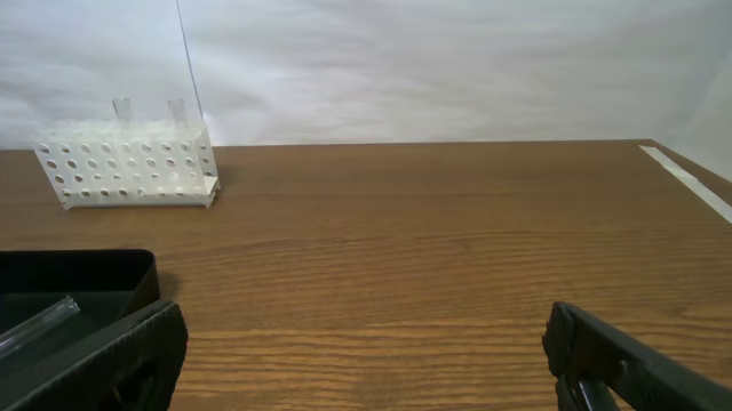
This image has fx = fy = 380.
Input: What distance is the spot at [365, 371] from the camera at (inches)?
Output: Approx. 10.8 inches.
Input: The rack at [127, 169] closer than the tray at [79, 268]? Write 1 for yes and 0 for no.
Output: 0
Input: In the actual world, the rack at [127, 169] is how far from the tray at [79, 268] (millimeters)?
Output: Approx. 151 millimeters.
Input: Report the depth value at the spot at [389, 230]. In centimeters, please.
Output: Approx. 42.7 centimeters.
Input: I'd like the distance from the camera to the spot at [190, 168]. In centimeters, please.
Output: Approx. 44.0 centimeters.
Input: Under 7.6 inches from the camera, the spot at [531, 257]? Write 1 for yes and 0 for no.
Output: 0
